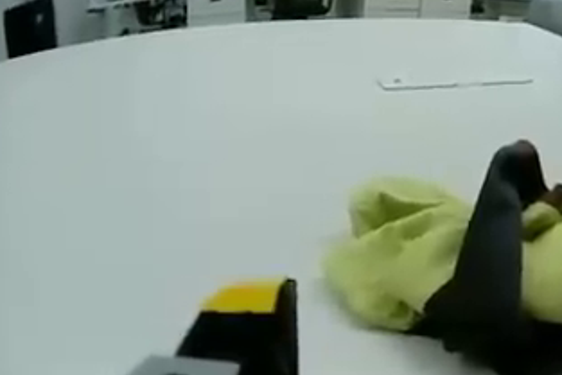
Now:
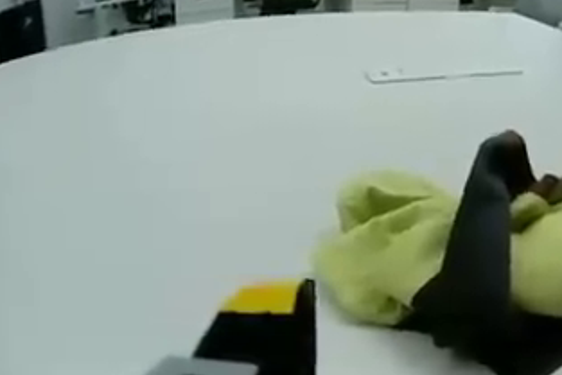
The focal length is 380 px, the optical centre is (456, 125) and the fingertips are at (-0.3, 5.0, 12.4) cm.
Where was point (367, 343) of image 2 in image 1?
[377, 347]
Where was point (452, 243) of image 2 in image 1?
[465, 250]
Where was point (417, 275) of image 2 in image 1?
[429, 281]
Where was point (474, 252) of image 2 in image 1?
[487, 259]
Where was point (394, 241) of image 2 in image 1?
[406, 247]
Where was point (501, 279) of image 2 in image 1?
[513, 286]
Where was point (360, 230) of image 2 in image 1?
[372, 236]
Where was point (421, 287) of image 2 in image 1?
[433, 293]
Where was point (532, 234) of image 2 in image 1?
[543, 242]
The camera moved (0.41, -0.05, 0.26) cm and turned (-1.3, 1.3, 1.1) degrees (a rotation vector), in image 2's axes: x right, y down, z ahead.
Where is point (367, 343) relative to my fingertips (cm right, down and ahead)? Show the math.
In image 1: (377, 347)
Lens distortion: too large to triangulate
Depth by eye ~ 20.0 cm
Right of the camera ~ -5.5 cm
Down from the camera ~ 13.4 cm
From the fingertips = (right, down, depth) - fingertips = (-5.5, 13.4, 20.0) - (-0.3, 5.0, 12.4) = (-5.2, 8.4, 7.6) cm
Is that point where the fingertips would close? no
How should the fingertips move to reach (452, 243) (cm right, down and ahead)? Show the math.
In image 1: (465, 250)
Lens distortion: small
With the camera's turn undone = (465, 250) rotated by (1.3, -1.3, -1.1) degrees = (459, 240)
Disparity in x = 459 - 452 = 7 px, too small to triangulate
Depth by eye ~ 20.6 cm
Right of the camera ~ -0.2 cm
Down from the camera ~ 6.7 cm
From the fingertips = (right, down, depth) - fingertips = (-0.2, 6.7, 20.6) - (-0.3, 5.0, 12.4) = (0.1, 1.7, 8.2) cm
Is that point where the fingertips would close? no
